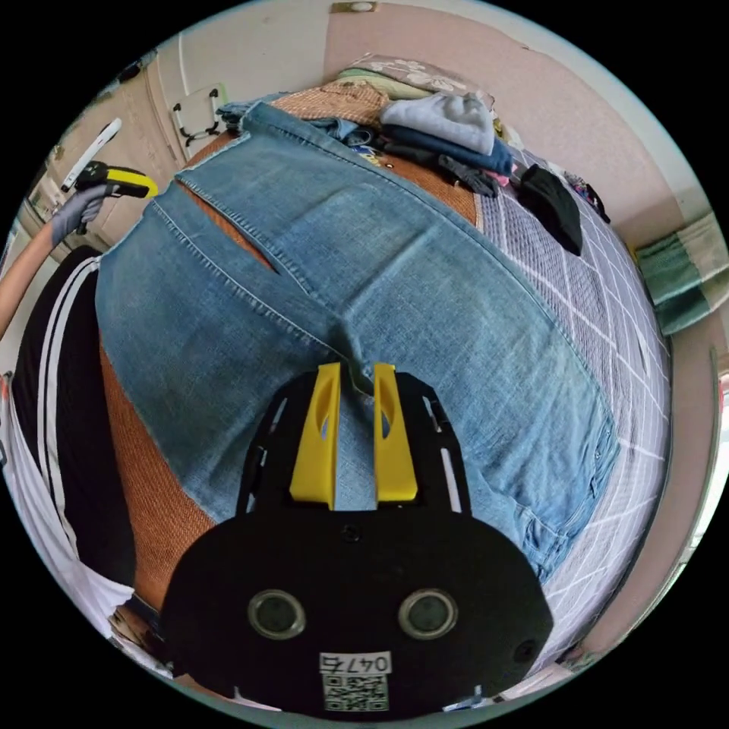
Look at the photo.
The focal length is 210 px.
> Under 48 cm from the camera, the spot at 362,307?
Yes.
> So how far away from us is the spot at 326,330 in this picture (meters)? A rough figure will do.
0.24 m.
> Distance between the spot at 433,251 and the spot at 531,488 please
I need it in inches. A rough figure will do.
15 in.
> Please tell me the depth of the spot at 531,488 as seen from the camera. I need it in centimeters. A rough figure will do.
23 cm.
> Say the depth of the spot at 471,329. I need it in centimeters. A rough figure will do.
26 cm.
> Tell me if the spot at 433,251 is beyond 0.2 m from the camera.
Yes.
